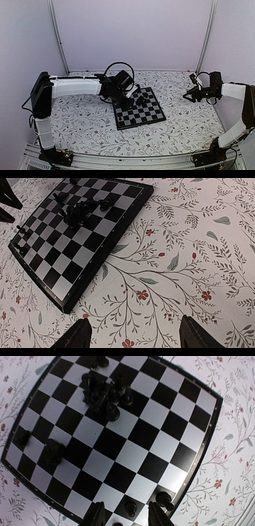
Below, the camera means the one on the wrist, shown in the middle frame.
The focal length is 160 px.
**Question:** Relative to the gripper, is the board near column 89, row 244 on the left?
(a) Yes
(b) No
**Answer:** a

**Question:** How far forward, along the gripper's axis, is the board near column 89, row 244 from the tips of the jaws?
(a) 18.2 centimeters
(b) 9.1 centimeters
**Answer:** a

